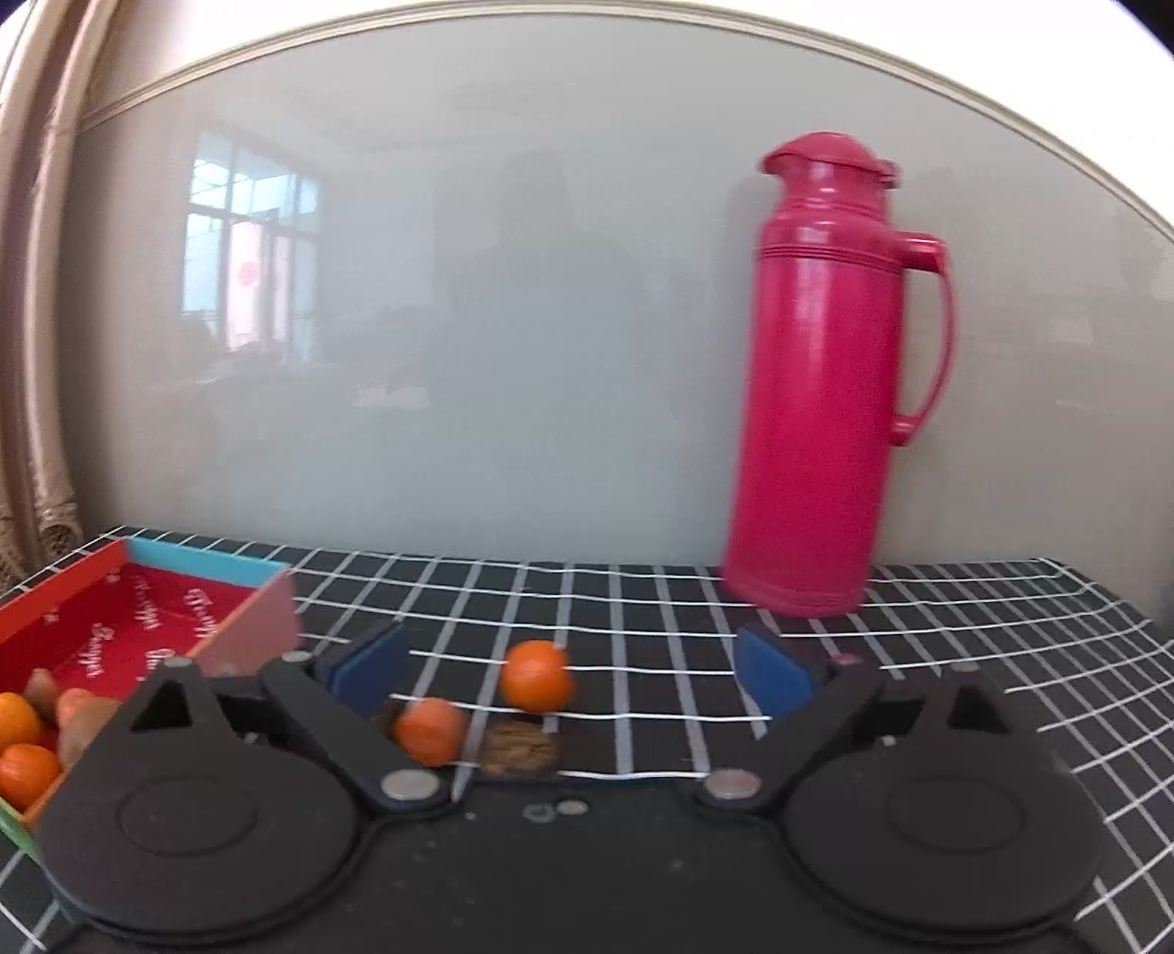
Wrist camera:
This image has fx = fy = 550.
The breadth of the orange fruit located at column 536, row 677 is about 0.04 meters.
